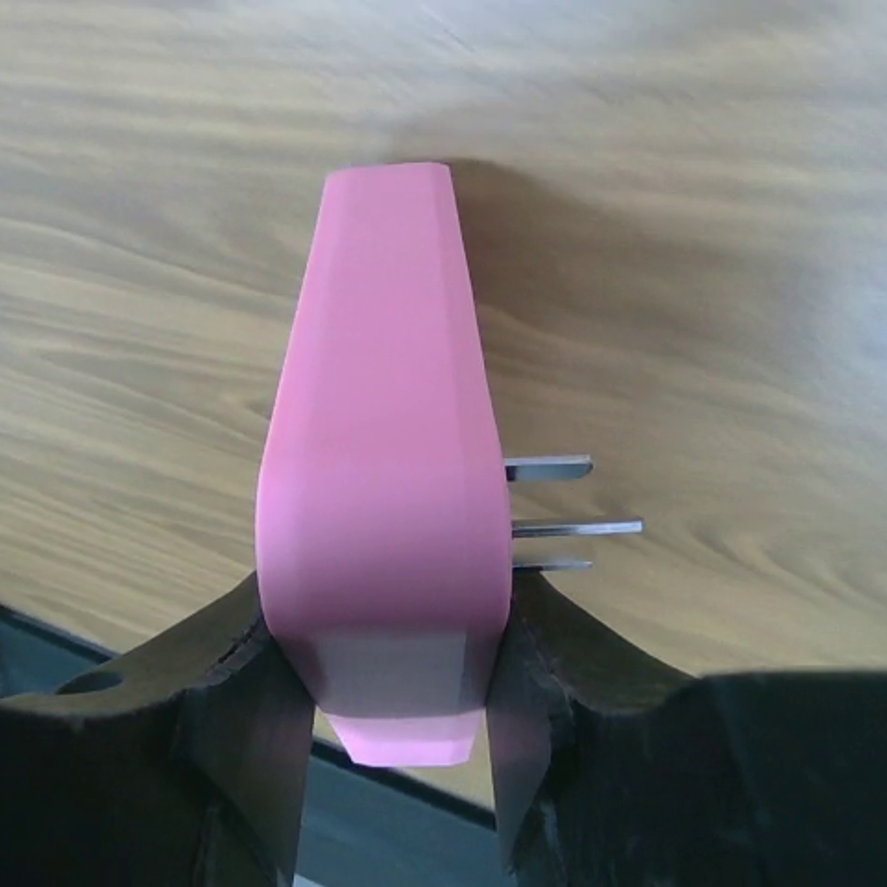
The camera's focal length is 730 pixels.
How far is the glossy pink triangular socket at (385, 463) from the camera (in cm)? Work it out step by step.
Actual size ≈ 3.2 cm
Edge pixels: (263, 463), (501, 463)
Size in the image = 501 - 263 = 238 px
Distance = focal length · actual size / size in the image = 730 · 3.2 / 238 = 9.8 cm
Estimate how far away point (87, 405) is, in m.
0.29
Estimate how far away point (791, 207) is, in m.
0.17
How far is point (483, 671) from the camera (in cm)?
10.8
